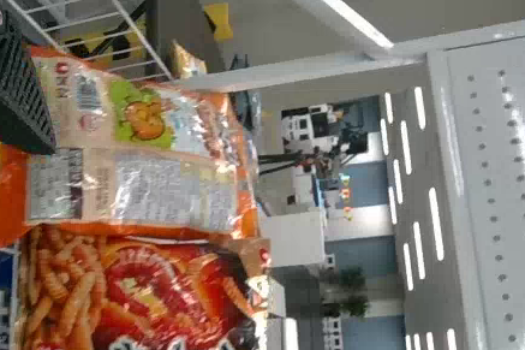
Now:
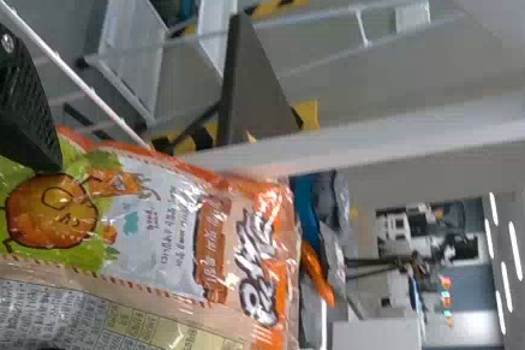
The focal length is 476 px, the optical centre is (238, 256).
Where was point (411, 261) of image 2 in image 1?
[313, 156]
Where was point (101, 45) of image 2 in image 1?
out of view
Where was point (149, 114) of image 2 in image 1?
[61, 16]
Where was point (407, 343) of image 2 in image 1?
[311, 234]
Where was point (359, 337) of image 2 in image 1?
[270, 231]
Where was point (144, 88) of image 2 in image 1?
out of view
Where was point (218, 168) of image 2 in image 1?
[205, 85]
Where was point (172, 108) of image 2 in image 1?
[84, 10]
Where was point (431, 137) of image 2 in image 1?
[315, 70]
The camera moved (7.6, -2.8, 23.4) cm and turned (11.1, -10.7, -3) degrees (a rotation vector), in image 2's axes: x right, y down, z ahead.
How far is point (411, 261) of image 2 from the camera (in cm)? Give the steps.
Same point in image 1: (313, 156)
Lens distortion: small
Corrected for the turn = (313, 156) rotated by (-11.1, 10.7, 3) degrees = (408, 254)
Shift in y = 254 - 261 = -7 px, too small to triangulate
Estimated depth ≈ 213.7 cm
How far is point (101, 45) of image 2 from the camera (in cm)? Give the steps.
Same point in image 1: out of view, so can't triangulate
Estimated depth ≈ 179.5 cm
